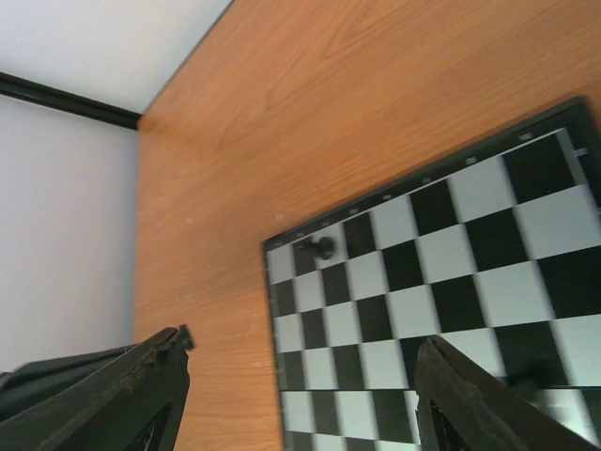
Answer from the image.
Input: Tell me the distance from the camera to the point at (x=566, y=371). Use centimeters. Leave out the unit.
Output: 18.0
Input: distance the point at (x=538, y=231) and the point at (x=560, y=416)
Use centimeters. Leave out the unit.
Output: 9.3
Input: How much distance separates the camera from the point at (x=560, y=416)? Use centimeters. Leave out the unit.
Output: 18.0
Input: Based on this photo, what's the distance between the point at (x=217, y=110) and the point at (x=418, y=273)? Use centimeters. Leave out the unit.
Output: 38.8
